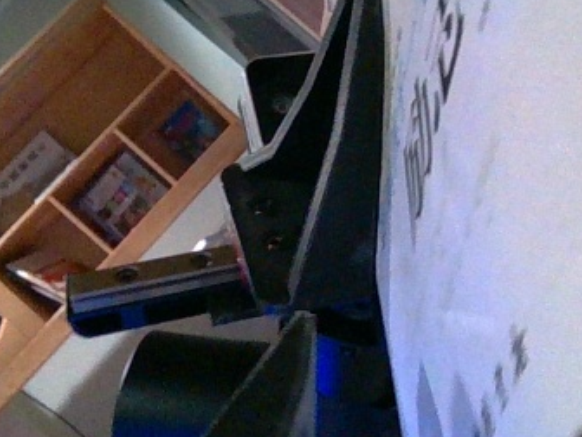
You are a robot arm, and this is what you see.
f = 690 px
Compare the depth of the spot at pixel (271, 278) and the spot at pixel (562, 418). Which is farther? spot at pixel (271, 278)
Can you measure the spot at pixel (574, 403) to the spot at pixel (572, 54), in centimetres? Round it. 4
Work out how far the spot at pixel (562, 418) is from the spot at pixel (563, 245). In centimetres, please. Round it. 2
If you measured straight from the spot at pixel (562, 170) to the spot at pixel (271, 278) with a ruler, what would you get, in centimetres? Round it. 14
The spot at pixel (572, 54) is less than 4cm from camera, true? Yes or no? no
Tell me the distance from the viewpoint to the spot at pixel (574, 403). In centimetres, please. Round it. 7
